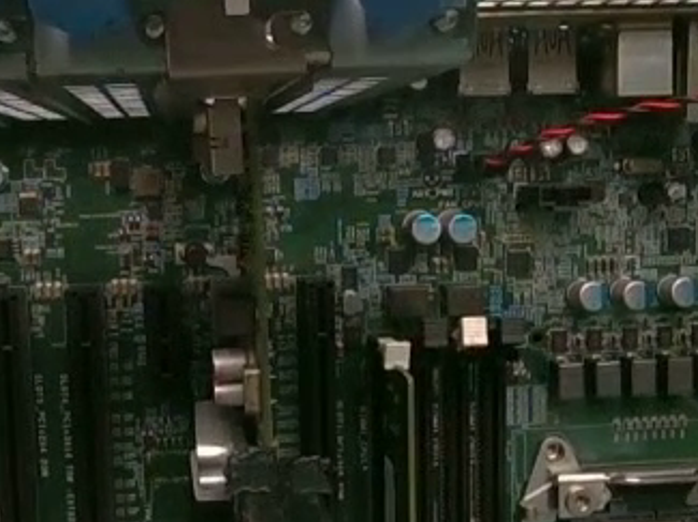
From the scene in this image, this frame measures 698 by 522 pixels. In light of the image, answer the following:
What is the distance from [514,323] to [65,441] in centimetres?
12.3

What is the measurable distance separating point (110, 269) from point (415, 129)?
0.297 ft

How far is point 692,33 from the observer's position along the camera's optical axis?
0.704 feet

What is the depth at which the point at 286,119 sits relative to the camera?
0.739ft

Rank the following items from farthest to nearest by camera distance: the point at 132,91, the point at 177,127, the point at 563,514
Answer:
the point at 563,514 → the point at 177,127 → the point at 132,91

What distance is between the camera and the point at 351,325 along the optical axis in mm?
235

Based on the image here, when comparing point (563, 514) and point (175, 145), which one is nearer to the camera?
point (175, 145)

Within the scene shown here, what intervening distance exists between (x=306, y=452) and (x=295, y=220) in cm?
6.3

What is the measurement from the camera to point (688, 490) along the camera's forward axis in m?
0.258

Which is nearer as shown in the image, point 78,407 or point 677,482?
point 78,407

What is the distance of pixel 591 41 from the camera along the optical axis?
8.82 inches

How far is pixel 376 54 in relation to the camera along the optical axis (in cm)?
12.1

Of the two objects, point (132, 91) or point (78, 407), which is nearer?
point (132, 91)

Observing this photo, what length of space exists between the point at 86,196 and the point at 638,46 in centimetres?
14.4

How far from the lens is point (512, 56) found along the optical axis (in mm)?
224

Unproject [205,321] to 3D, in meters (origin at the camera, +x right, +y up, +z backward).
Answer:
(-0.039, -0.016, -0.227)

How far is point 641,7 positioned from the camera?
205 mm

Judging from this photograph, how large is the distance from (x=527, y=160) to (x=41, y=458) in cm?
15.4

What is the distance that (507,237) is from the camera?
9.50 inches

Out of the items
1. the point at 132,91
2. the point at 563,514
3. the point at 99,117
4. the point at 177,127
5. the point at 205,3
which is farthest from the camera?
the point at 563,514

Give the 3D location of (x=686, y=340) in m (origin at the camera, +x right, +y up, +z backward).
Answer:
(0.094, -0.022, -0.253)

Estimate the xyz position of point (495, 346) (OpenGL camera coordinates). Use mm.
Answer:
(38, -22, -233)

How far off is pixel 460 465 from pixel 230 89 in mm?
144
